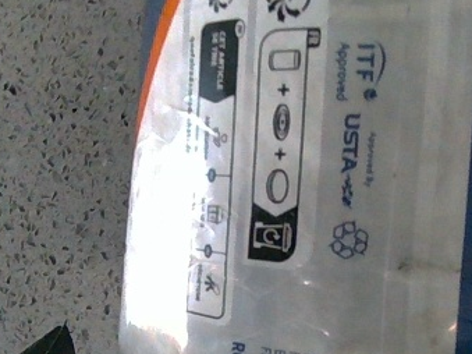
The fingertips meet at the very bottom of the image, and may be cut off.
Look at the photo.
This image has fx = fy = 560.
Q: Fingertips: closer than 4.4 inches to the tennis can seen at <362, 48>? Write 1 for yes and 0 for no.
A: 1
